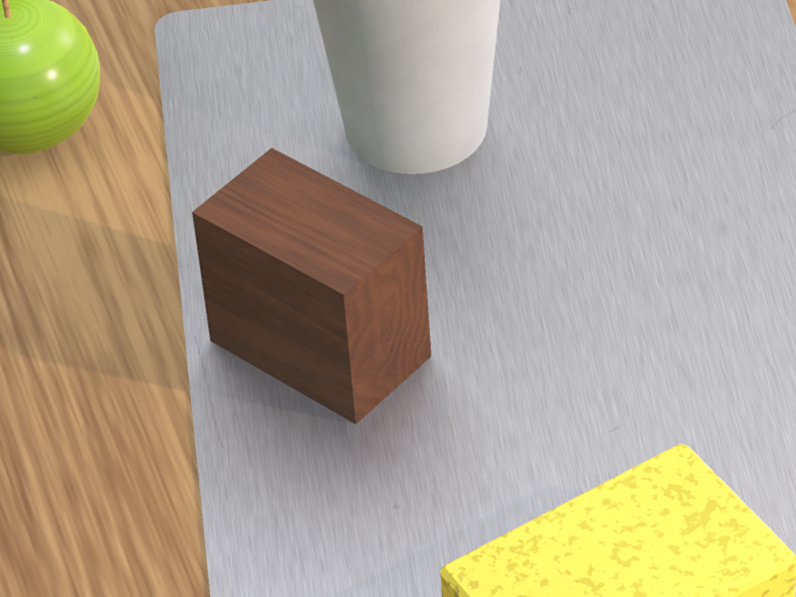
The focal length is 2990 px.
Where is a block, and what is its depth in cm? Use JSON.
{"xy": [313, 284], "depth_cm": 105.5}
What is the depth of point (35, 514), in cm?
107.0
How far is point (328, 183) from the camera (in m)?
1.088
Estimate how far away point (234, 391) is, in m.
1.107
